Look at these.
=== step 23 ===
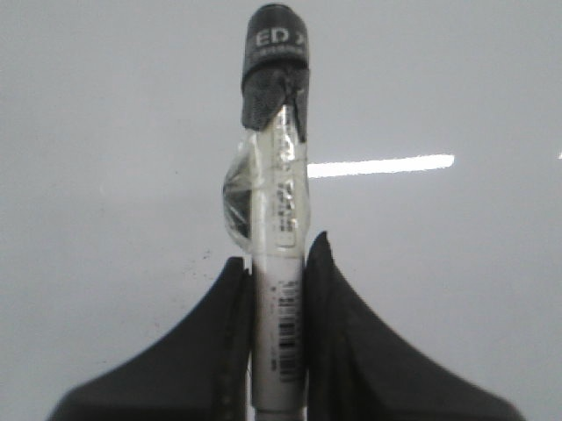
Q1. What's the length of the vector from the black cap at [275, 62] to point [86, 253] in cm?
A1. 25.0 centimeters

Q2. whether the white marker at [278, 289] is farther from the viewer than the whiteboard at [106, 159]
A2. no

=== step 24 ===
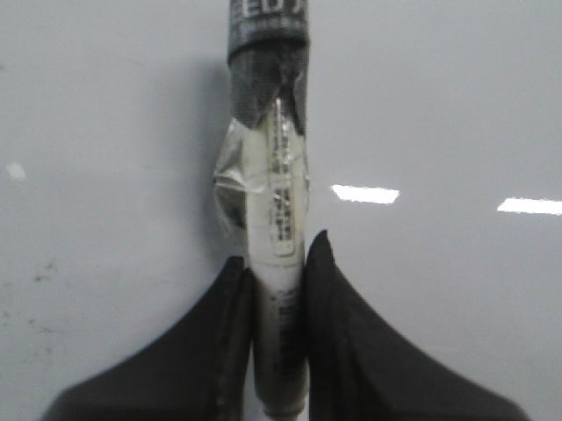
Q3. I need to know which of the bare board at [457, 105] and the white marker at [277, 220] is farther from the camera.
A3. the bare board

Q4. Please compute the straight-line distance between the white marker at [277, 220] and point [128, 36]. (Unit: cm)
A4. 8.4 centimeters

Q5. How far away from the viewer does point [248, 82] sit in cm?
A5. 10.1 centimeters

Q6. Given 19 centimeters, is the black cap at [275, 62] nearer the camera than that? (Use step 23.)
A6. yes

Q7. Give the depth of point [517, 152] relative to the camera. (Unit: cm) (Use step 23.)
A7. 30.2 centimeters

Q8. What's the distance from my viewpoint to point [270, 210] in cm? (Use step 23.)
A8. 10.5 centimeters

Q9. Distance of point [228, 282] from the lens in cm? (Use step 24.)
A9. 9.6 centimeters

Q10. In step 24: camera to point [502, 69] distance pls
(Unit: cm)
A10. 15.6 centimeters

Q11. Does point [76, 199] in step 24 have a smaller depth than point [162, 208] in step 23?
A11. yes

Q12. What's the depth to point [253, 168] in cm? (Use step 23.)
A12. 10.8 centimeters

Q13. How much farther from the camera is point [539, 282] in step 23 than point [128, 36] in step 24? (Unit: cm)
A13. 15.7 centimeters

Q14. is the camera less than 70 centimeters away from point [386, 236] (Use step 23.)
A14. yes

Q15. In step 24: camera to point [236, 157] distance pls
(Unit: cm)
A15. 10.6 centimeters

